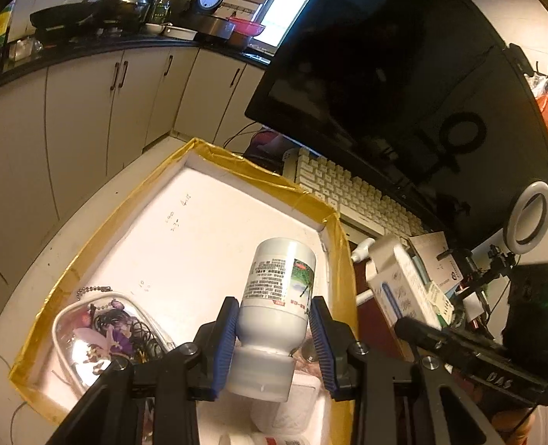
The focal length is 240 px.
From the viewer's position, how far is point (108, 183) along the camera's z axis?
1.074 metres

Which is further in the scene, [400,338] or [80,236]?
[80,236]

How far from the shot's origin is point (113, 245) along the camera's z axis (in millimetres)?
173

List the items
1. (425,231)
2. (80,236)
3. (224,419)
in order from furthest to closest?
(80,236) > (425,231) > (224,419)

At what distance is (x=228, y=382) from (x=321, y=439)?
0.139 metres

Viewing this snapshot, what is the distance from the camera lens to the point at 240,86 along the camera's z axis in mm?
1374

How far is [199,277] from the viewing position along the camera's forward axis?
201 mm

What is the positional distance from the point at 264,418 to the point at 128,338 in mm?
103

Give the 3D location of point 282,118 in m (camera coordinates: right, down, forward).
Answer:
(0.014, -0.183, 0.391)

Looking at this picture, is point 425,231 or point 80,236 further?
point 80,236

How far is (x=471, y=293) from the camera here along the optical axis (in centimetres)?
36.5

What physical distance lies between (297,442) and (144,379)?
0.119 metres

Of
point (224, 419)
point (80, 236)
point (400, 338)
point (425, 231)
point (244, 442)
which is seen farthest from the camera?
point (80, 236)

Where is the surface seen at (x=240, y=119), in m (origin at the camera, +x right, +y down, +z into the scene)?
(-0.228, -0.715, 1.529)

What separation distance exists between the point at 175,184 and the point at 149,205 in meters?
0.053

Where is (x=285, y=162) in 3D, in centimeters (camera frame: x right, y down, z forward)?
(2.1, -10.5, 40.8)

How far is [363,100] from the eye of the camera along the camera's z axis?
34.5 cm

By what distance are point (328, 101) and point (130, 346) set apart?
413 mm

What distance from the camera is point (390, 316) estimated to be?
16.2 centimetres

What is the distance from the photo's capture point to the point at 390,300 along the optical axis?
16.4cm

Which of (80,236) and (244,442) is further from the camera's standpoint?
(80,236)

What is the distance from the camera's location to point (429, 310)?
5.95 inches

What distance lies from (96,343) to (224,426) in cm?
10.5
